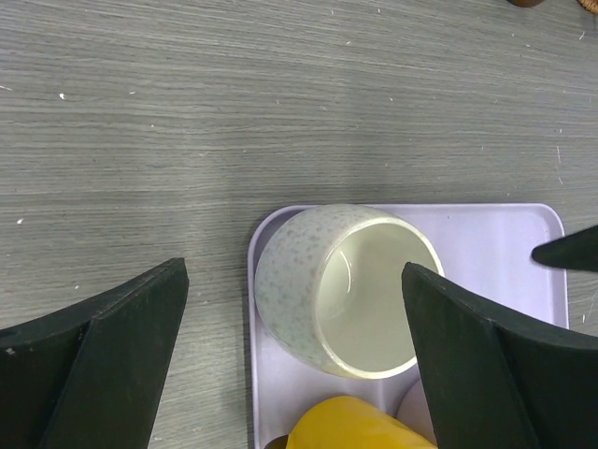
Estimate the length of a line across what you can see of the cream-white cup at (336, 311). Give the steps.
Actual span ≈ 8.2 cm
Edges: (319, 368), (369, 208)
Span in the image = sqrt((369 - 319)^2 + (368 - 208)^2) = 168 px
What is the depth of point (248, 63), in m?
0.24
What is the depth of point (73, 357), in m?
0.07
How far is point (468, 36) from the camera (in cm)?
32.3
